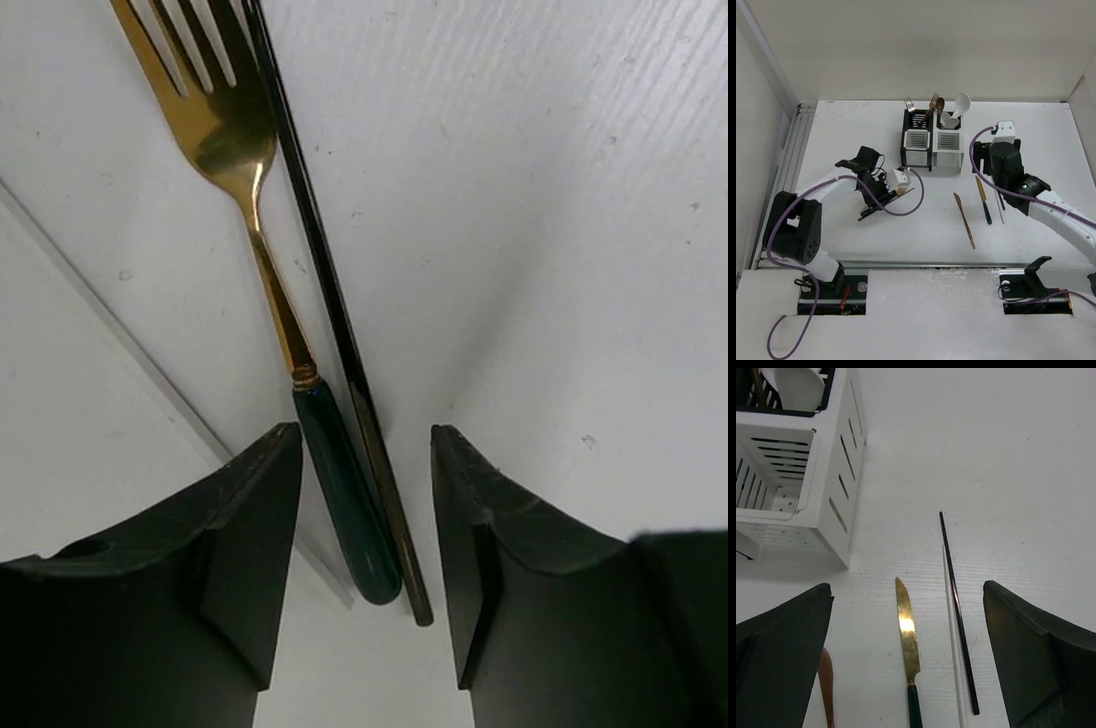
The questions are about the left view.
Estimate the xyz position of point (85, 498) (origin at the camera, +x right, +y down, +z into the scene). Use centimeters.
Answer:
(-8.7, 4.2, 18.6)

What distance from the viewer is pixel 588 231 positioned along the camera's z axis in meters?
0.151

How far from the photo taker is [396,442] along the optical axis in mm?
178

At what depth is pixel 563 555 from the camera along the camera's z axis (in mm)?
68

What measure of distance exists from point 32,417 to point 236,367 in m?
0.062

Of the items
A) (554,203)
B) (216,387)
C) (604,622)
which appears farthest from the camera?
(216,387)

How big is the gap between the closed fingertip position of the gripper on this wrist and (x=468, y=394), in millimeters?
39

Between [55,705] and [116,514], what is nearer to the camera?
[55,705]

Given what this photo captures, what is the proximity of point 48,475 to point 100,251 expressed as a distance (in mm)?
75

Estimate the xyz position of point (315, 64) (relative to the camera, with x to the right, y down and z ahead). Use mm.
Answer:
(-11, -68, 135)

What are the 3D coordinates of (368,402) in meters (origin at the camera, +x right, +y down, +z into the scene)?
(0.002, 0.011, 0.171)

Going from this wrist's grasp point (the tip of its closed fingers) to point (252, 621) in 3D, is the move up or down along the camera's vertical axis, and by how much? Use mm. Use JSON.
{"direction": "down", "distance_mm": 23}

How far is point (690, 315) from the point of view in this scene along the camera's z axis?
161mm

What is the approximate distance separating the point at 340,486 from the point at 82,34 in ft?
0.422

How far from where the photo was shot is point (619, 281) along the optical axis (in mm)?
157

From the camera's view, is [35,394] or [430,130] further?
[35,394]

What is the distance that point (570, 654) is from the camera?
4.6 centimetres

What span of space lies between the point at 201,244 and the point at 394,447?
3.14 inches

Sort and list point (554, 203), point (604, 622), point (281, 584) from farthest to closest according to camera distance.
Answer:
point (554, 203)
point (281, 584)
point (604, 622)

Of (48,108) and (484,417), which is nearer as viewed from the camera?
(48,108)

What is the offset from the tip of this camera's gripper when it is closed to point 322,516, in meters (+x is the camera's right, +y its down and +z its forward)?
(-0.013, 0.030, 0.040)

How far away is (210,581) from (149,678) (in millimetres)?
14

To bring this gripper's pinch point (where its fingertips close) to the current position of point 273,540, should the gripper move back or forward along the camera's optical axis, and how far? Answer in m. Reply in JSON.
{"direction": "back", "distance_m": 0.037}

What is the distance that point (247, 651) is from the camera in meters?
0.092

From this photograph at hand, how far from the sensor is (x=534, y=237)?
152mm

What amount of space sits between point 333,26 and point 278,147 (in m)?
0.029

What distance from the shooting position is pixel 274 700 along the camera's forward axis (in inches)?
8.91
